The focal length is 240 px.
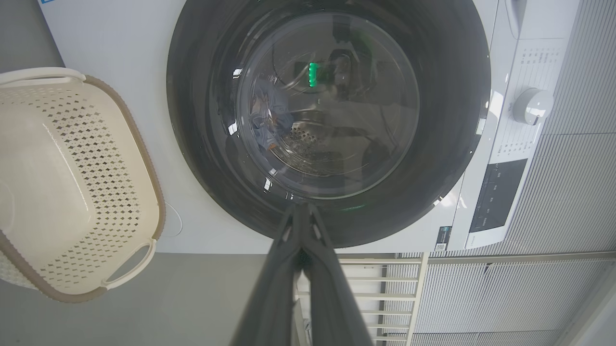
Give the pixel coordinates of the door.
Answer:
(332, 119)

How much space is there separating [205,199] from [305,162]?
209 mm

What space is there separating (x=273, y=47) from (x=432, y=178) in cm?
31.4

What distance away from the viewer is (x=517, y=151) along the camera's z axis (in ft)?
1.264

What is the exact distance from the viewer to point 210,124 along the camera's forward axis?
0.356 metres

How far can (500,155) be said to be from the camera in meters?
0.388

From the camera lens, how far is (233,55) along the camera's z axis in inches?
12.85

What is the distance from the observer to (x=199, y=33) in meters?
0.303

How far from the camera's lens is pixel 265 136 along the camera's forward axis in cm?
42.7

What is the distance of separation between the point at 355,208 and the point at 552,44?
1.277 ft

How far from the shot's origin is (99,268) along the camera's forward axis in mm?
348

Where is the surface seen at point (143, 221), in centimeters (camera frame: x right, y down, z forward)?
(-30.1, 9.6, 42.3)

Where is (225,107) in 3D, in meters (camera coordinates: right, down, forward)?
(-0.126, -0.095, 0.357)

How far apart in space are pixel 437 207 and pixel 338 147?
210 mm

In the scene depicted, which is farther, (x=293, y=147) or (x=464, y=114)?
(x=293, y=147)

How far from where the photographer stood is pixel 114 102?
34.7cm

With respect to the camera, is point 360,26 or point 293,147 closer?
point 360,26

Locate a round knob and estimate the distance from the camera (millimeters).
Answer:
(532, 105), 350 millimeters
